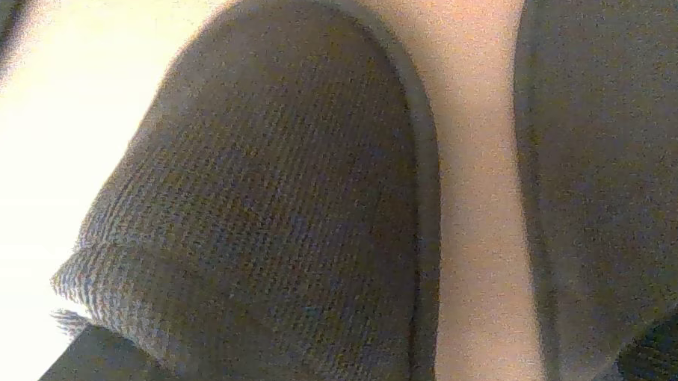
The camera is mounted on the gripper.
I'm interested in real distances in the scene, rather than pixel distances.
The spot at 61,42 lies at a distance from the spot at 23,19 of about 1.1in.
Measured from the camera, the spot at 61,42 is 8.6in away.
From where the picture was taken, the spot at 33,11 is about 9.0in away.
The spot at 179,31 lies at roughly 7.7in from the camera.
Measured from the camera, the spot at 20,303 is 7.5in away.
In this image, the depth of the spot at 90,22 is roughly 8.4in.
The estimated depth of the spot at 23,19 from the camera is 9.0in.
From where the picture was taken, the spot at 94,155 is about 7.8in away.
